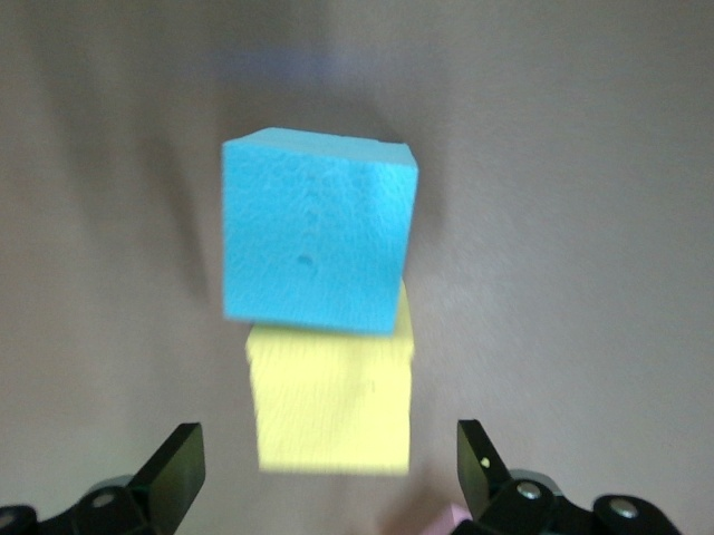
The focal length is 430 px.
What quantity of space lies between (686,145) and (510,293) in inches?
3.80

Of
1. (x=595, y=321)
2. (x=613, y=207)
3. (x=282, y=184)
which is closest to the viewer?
(x=282, y=184)

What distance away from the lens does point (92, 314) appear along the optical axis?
0.724 ft

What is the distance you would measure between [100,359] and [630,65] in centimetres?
28.7

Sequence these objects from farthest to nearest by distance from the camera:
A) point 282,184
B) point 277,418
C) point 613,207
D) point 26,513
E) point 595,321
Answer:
point 595,321 → point 613,207 → point 277,418 → point 282,184 → point 26,513

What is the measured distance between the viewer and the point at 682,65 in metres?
0.172

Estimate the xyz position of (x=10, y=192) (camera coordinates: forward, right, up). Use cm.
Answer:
(19.9, -16.2, 3.6)

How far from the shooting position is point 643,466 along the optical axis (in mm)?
245

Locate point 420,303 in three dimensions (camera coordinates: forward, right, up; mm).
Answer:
(213, 30, -17)

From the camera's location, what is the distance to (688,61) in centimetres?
17.1

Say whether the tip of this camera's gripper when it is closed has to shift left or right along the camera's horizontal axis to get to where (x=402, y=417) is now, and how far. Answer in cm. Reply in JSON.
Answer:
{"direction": "right", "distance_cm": 2.7}

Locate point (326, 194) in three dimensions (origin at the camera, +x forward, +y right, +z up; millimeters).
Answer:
(133, -10, 23)

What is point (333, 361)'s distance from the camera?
0.504 ft

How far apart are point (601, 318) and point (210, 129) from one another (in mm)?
205

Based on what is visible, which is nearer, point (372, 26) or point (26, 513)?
point (26, 513)

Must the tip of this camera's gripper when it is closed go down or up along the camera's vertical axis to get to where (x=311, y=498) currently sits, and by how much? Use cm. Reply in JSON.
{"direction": "down", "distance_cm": 8.0}

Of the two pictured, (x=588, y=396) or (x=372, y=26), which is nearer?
(x=372, y=26)

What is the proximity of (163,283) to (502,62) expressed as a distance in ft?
0.604

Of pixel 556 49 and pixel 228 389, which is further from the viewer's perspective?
pixel 228 389

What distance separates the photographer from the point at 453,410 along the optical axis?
0.235 meters

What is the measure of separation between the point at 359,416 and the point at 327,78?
135 mm

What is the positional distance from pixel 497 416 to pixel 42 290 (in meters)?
0.246

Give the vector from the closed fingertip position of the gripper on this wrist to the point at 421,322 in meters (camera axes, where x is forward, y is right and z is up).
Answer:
(0.053, 0.042, 0.033)

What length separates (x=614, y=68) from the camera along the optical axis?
17.3 centimetres

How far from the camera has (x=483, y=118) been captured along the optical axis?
18.2cm

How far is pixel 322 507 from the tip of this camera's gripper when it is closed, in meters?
0.133

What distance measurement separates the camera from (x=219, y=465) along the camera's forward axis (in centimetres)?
25.4
